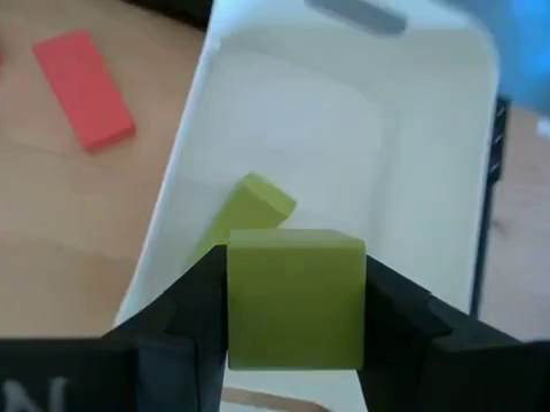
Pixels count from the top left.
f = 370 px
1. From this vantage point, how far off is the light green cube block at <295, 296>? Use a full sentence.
In camera coordinates, the light green cube block at <295, 296> has a depth of 8.2cm.
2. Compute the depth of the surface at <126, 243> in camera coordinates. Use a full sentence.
The distance from the camera to the surface at <126, 243> comes out to 19.9cm.
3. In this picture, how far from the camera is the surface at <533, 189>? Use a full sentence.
The distance from the camera to the surface at <533, 189> comes out to 27.8cm.
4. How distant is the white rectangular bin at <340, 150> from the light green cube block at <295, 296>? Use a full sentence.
The segment joining the light green cube block at <295, 296> and the white rectangular bin at <340, 150> has a length of 16.8cm.
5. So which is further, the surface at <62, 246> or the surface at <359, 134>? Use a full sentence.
Between the surface at <62, 246> and the surface at <359, 134>, the more distant from the lens is the surface at <359, 134>.
